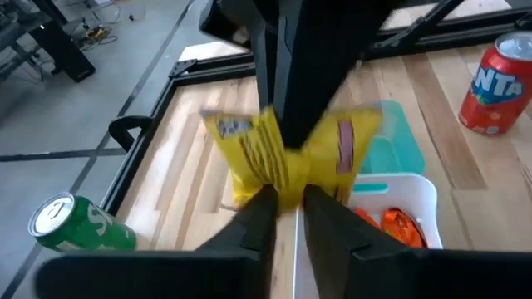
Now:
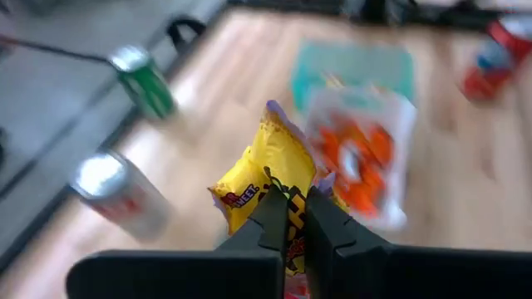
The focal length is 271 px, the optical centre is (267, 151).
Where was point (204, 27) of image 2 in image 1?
[151, 121]
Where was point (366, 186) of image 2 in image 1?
out of view
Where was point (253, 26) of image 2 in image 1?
[206, 100]
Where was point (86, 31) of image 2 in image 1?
[44, 129]
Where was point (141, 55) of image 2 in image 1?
[67, 204]
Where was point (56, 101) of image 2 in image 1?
[24, 214]
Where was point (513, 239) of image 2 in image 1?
out of view
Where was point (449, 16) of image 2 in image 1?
[412, 38]
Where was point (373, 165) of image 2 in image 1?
hidden
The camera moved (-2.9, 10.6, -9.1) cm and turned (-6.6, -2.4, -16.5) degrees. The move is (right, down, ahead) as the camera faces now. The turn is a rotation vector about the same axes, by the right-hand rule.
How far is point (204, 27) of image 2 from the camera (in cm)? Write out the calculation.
Match in image 1: (151, 121)
Lens distortion: small
With the camera's turn undone = (151, 121) rotated by (6.6, 2.4, 16.5) degrees = (179, 59)
Parallax in y = 59 - 27 = 32 px
Pixels from centre = 59 - 151 = -92 px
Depth = (focal length × move down - pixels from centre × move ahead) / parallax = (271 × 10.6 - (-92) × (-9.1)) / 32 = (2872.6 - 837.2) / 32 = 2035.4 / 32 = 63.6 cm
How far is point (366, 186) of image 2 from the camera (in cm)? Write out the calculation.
Match in image 1: out of view, so can't triangulate
Depth ≈ 34.7 cm
